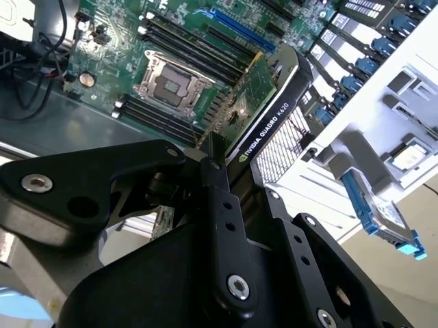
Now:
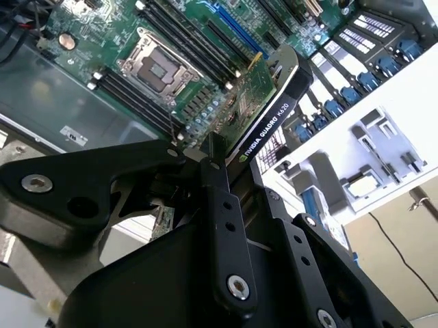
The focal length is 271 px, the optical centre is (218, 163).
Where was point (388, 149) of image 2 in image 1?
[430, 112]
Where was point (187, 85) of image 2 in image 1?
[201, 94]
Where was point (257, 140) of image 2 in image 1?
moved
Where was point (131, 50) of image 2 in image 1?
[143, 73]
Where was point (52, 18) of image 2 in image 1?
[71, 62]
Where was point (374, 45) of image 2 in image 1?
[383, 7]
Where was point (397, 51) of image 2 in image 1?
[411, 6]
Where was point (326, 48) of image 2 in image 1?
[334, 22]
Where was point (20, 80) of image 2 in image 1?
[54, 124]
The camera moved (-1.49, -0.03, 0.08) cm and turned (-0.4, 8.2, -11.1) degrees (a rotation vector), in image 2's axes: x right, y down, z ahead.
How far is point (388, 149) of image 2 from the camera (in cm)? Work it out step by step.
Match in image 1: (430, 112)
Lens distortion: small
With the camera's turn undone = (430, 112) rotated by (0.4, -8.2, 11.1) degrees = (379, 149)
Parallax in x = 379 - 388 = -9 px, too small to triangulate
Depth ≈ 47.3 cm
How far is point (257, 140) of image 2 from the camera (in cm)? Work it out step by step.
Match in image 1: it moved, so can't triangulate
Depth ≈ 13.2 cm
